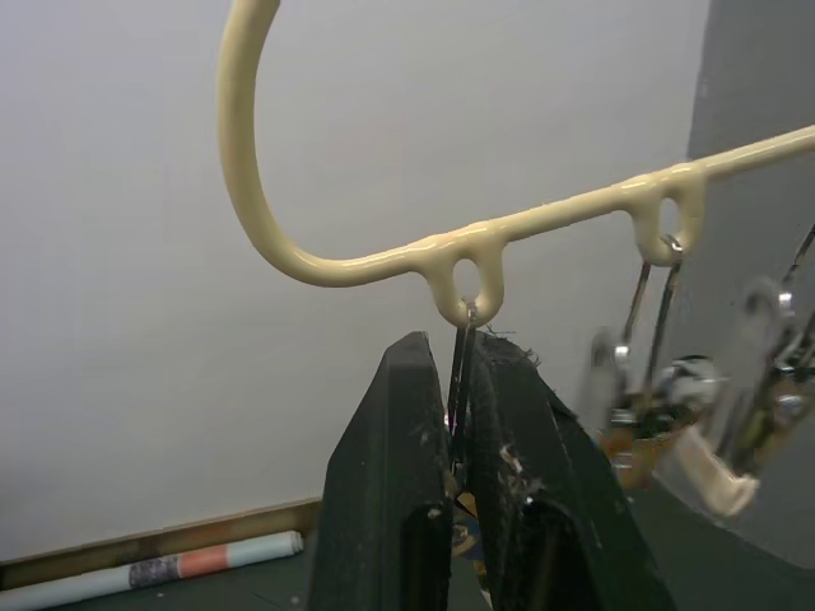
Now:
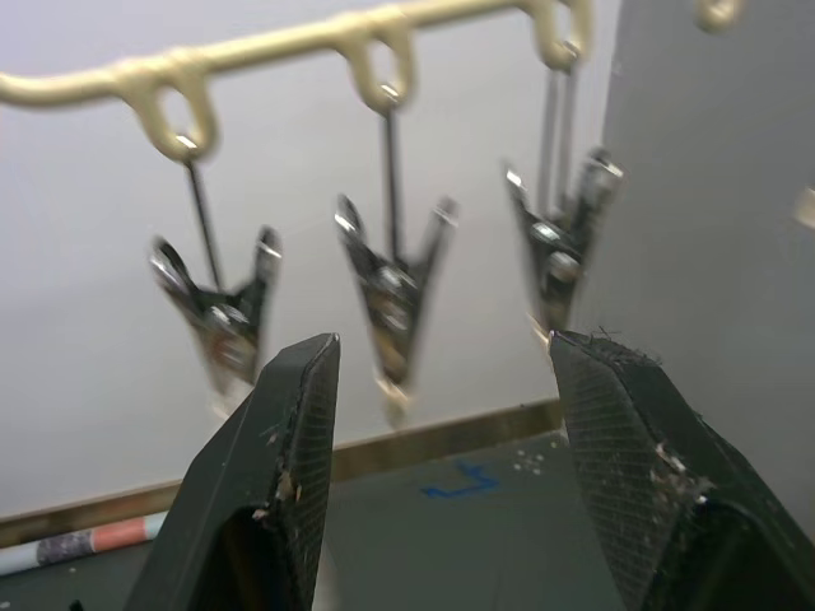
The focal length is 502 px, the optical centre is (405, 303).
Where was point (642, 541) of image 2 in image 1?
on the gripper
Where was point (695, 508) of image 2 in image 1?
on the gripper
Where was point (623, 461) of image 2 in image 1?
on the gripper
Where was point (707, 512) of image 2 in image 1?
on the gripper
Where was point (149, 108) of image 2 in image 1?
moved
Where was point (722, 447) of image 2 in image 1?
on the gripper
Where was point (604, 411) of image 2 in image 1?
on the gripper
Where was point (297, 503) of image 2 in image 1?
on the gripper
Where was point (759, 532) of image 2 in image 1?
on the gripper
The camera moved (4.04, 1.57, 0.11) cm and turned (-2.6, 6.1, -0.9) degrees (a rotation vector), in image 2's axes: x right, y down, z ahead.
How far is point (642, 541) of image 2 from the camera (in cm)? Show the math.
Match in image 1: it moves with the camera, so can't triangulate
Depth by eye ≈ 6.7 cm
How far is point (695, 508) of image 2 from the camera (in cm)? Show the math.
Match in image 1: it moves with the camera, so can't triangulate
Depth by eye ≈ 5.7 cm
